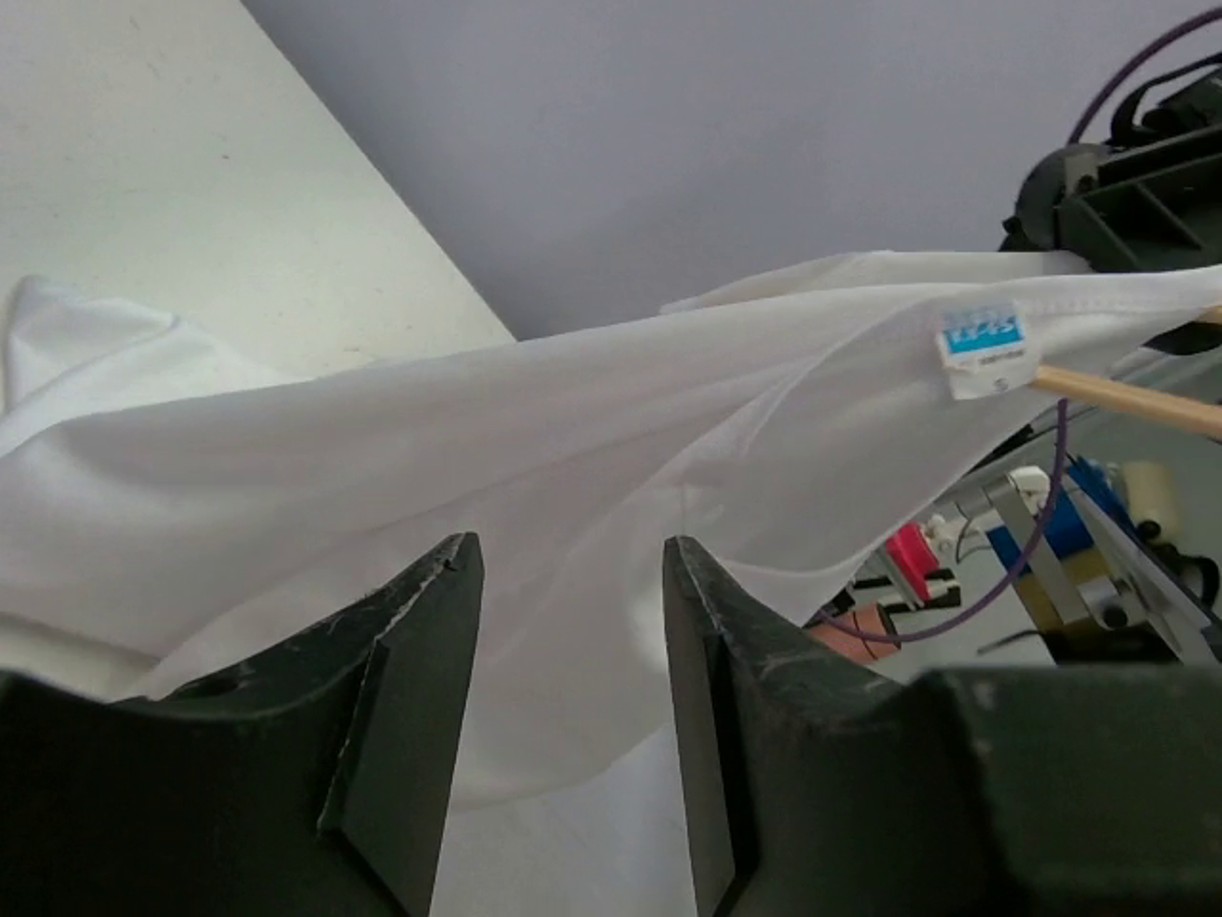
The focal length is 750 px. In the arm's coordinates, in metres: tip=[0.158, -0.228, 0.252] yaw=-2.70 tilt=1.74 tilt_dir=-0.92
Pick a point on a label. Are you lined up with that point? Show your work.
Label: pixel (990, 358)
Going straight down, the gripper lands at: (9, 905)
Gap right in the picture ~ 0.084 m
Gap up in the picture ~ 0.093 m
Picture right, in the arm's axes = (cos(yaw), sin(yaw)) = (cos(-2.70), sin(-2.70)) = (-0.904, -0.427)
Picture up, in the arm's axes = (-sin(yaw), cos(yaw)) = (0.427, -0.904)
Move = gap right * picture right + gap up * picture up = 0.084 * (-0.904, -0.427) + 0.093 * (0.427, -0.904) = (-0.036, -0.120) m
Goal = tip + move = (0.158, -0.228) + (-0.036, -0.120) = (0.122, -0.348) m
Distance to move = sqrt((-0.036)**2 + (-0.120)**2) = 0.125 m
Lined up (within 0.02 m)? 0.125 >= 0.02, so no
